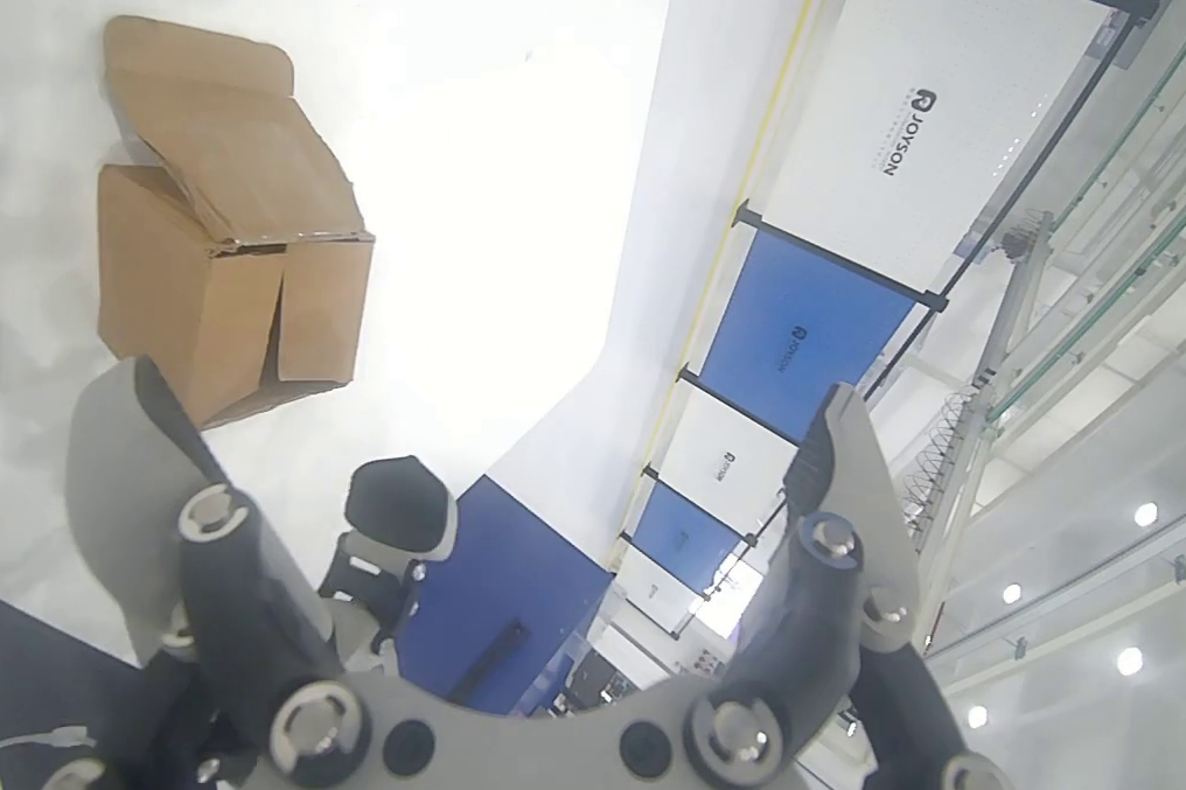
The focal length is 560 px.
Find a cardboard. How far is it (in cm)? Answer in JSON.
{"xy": [236, 249], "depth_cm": 20.2}
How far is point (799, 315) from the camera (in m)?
3.399
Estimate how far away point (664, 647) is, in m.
6.130
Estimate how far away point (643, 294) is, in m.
2.899
